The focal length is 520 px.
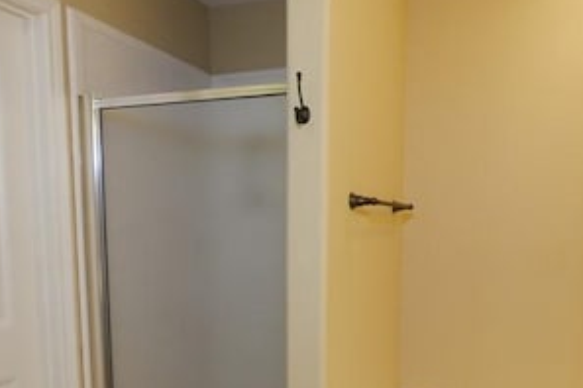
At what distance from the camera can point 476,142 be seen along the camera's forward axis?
7.02 ft

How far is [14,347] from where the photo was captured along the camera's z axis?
1652mm

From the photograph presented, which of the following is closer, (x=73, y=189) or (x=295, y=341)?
(x=295, y=341)

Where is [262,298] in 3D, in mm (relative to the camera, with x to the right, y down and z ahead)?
(-98, 369, 1755)

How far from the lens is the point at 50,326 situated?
174 centimetres

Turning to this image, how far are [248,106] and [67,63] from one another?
2.07 feet

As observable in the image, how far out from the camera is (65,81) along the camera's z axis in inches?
72.7

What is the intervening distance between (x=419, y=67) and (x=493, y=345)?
1.21 meters

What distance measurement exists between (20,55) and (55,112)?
186 mm

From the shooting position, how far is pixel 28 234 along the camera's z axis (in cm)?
172

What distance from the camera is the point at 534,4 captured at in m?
2.09

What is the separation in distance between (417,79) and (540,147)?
576mm

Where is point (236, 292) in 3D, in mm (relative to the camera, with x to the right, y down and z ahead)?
(-191, 359, 1813)

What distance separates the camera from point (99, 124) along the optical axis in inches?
74.9

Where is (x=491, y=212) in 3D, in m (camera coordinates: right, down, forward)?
(0.82, 0.09, 2.10)

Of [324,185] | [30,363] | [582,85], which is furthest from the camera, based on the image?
[582,85]

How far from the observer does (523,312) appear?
2.03 metres

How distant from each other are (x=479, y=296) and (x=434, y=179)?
531 millimetres

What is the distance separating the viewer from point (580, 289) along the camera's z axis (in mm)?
1947

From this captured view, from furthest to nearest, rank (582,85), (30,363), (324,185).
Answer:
(582,85) → (30,363) → (324,185)

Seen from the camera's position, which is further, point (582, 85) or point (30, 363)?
point (582, 85)

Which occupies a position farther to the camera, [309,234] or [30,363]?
[30,363]

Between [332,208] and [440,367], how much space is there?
3.81ft
